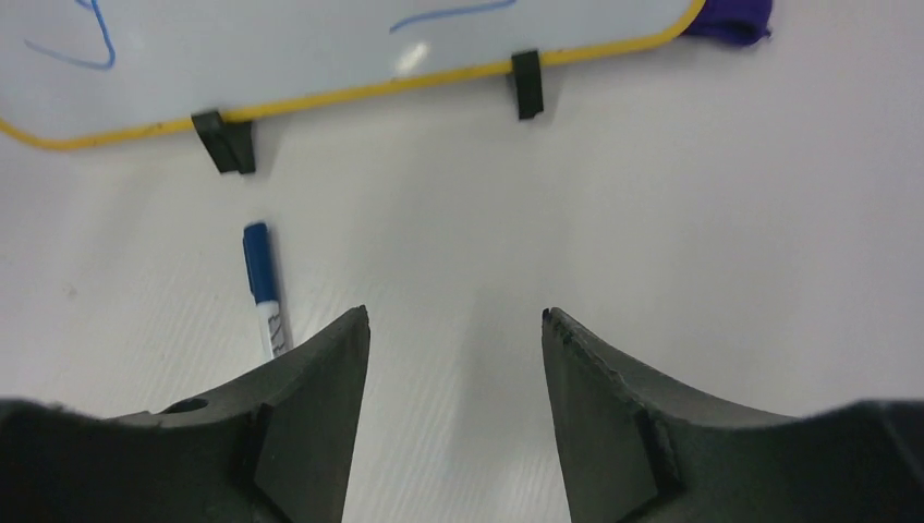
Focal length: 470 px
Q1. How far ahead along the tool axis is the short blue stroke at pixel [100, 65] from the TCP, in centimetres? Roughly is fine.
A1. 12 centimetres.

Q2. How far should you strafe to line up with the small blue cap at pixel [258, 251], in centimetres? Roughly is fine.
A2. From here, 10 centimetres left.

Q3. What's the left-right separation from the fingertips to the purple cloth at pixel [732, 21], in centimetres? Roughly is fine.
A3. That's 14 centimetres right.

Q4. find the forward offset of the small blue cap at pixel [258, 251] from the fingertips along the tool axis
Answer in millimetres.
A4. Still 72 millimetres.

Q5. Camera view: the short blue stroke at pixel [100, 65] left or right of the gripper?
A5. For the short blue stroke at pixel [100, 65], it's left.

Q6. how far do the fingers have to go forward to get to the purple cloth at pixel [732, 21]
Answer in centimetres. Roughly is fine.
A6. Roughly 17 centimetres.

